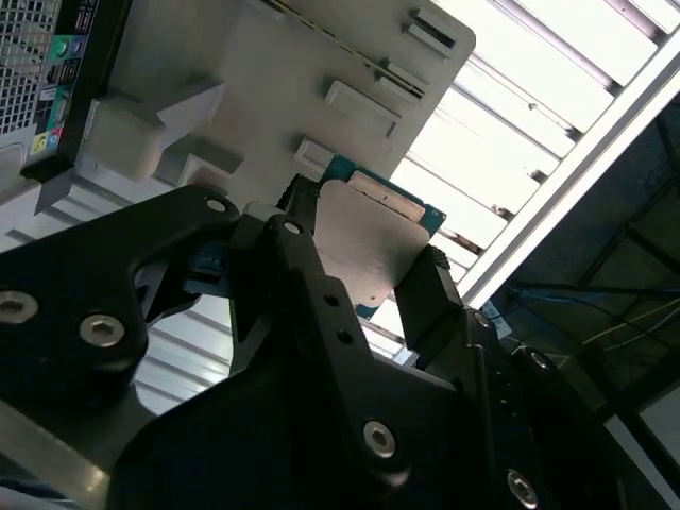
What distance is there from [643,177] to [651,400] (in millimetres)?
615

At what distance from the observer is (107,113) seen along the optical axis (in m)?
0.18

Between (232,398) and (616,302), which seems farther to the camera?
(616,302)

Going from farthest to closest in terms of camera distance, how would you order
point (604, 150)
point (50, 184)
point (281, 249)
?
point (604, 150), point (50, 184), point (281, 249)

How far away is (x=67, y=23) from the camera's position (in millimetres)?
253

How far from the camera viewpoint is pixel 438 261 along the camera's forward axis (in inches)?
5.73

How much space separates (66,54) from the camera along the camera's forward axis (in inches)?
10.53

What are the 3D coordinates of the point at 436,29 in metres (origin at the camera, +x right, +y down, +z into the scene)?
(0.063, -0.143, 0.267)

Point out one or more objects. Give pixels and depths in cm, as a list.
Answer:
- cpu (373, 239): 15.0 cm

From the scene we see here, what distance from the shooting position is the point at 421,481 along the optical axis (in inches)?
2.66

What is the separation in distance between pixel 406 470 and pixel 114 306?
52 mm

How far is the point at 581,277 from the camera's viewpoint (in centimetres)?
128.1

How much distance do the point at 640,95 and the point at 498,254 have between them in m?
0.16

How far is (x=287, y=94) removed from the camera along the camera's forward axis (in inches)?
12.05

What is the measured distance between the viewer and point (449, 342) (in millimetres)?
119

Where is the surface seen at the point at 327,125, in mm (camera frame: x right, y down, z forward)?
(-8, -94, 315)

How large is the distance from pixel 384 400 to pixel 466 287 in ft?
1.11

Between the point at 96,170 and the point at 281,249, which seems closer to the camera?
the point at 281,249
